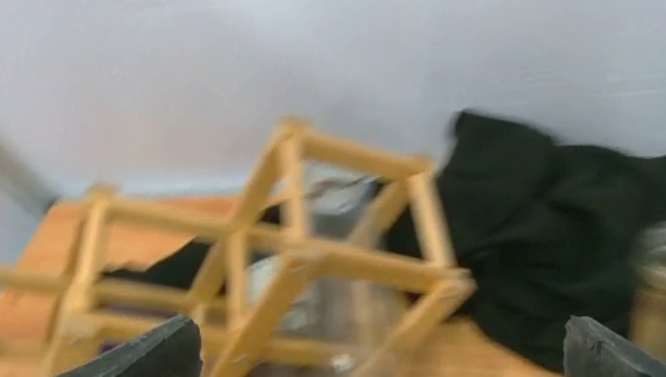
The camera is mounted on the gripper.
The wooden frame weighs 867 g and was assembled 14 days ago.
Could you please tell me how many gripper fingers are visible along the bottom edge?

Two gripper fingers.

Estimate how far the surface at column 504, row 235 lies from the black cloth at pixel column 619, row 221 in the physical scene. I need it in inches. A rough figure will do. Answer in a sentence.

From the black cloth at pixel column 619, row 221 to the surface at column 504, row 235 it is 4 inches.

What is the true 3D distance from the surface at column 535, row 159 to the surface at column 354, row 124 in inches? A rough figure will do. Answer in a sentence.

The segment joining the surface at column 535, row 159 and the surface at column 354, row 124 has a length of 8 inches.

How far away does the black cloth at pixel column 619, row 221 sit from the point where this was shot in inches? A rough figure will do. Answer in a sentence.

The estimated depth of the black cloth at pixel column 619, row 221 from the camera is 21 inches.

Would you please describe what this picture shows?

A blurry view shows a light wooden frame made of joined sticks on an orange-brown surface, with dark cloth beside it, a pale grey background and two dark gripper tips at the lower edges.

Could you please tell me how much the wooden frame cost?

I'm sorry, but the photo can't tell me what the wooden frame cost.

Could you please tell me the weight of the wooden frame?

The wooden frame weighs 867 g.

